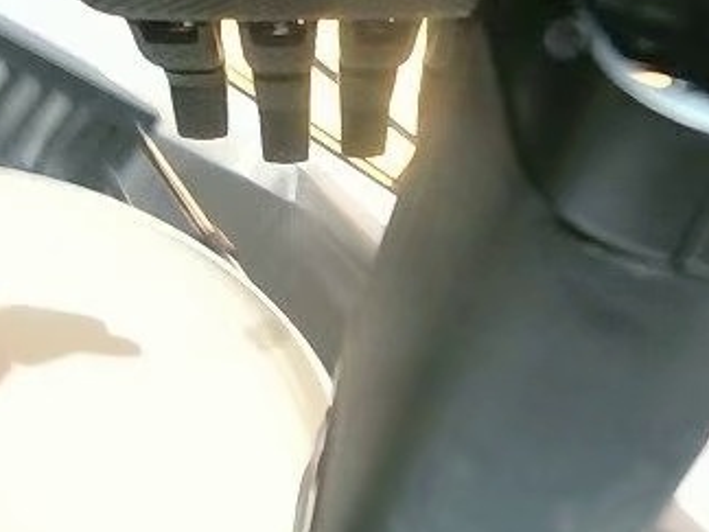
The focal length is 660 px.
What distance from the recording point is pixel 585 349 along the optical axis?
5.7 cm

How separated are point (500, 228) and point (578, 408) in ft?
0.062

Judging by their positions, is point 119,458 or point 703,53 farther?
point 119,458

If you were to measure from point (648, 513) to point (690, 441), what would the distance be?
1.2 cm

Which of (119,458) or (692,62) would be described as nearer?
(692,62)

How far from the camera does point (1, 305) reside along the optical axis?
8.70 inches

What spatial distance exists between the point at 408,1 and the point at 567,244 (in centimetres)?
3.5

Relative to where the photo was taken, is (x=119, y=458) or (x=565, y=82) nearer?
(x=565, y=82)

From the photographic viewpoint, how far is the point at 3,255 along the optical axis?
0.228 meters

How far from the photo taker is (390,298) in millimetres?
72

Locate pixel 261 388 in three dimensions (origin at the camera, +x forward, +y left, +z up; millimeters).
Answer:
(230, 32, -41)

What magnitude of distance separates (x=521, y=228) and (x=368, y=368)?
3.0cm

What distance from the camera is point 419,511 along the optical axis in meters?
0.076

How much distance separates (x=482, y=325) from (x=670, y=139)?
22 mm

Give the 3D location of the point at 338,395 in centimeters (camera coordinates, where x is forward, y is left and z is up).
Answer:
(8.5, 0.2, -1.6)

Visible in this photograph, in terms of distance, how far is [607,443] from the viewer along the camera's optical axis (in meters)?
0.064

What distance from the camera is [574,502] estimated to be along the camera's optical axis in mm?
70

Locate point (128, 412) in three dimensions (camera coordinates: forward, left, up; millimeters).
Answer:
(210, 70, -44)

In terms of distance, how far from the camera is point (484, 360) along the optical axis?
6.1cm

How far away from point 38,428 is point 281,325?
0.283 feet

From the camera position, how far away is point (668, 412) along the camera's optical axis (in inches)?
2.48
